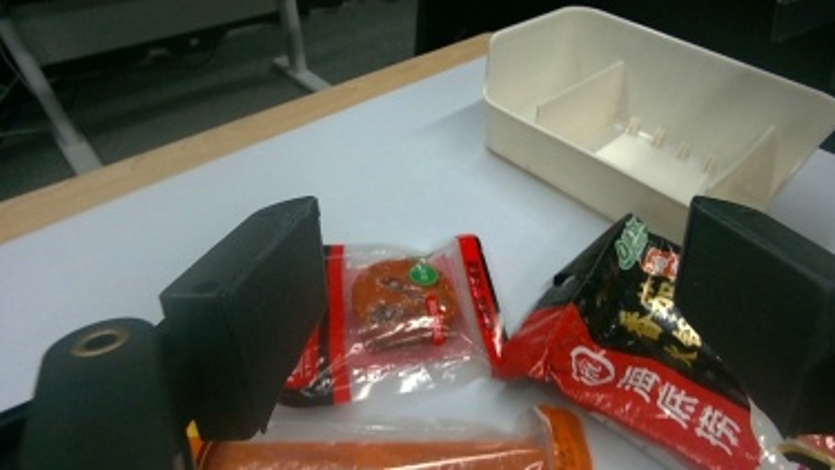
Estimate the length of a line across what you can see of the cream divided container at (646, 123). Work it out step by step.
Physical size: about 24.2 cm
Edge pixels: (489, 72), (786, 180)
Size in the image = sqrt((786 - 489)^2 + (180 - 72)^2) = 316 px
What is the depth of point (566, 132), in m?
0.403
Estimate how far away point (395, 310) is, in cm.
26.8
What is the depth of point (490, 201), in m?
0.374
